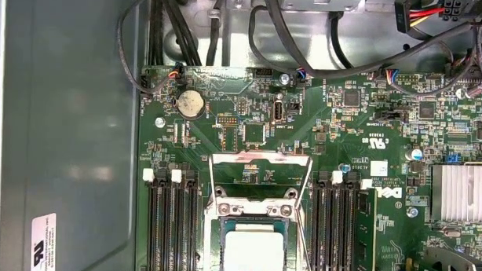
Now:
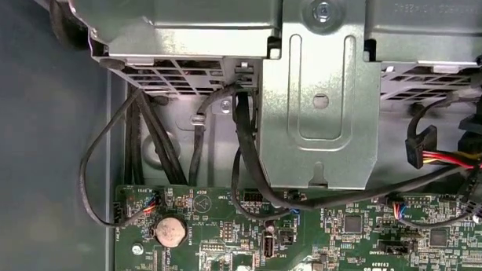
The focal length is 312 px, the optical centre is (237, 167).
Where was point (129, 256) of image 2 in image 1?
[152, 129]
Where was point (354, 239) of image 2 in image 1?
[353, 112]
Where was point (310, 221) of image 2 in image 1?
[314, 95]
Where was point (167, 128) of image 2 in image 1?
[187, 23]
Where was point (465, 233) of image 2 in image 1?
[450, 107]
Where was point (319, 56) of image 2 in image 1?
out of view
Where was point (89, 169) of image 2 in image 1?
[123, 32]
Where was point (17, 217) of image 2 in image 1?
[78, 13]
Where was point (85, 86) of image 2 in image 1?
out of view
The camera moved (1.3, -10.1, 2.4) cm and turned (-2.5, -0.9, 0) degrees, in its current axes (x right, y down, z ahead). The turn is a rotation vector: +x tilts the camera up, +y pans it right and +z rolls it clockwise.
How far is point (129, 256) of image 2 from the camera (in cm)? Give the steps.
Same point in image 1: (152, 129)
Lens distortion: small
Without the rotation = (152, 129) rotated by (2.5, 0.9, 0) degrees = (157, 115)
Parallax in y = 115 - 256 = -141 px
Pixels from centre = 115 - 167 = -52 px
Depth = (focal length × move down - pixels from centre × move ahead) / parallax = (312 × (-10.1) - (-52) × 2.4) / (-141) = (-3151.2 - (-124.8)) / (-141) = -3026.4 / (-141) = 21.5 cm
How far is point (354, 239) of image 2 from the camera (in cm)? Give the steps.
Same point in image 1: (353, 112)
Lens distortion: small
Without the rotation = (353, 112) rotated by (2.5, 0.9, 0) degrees = (360, 97)
Parallax in y = 97 - 239 = -142 px
Pixels from centre = 97 - 167 = -70 px
Depth = (focal length × move down - pixels from centre × move ahead) / parallax = (312 × (-10.1) - (-70) × 2.4) / (-142) = (-3151.2 - (-168)) / (-142) = -2983.2 / (-142) = 21.0 cm
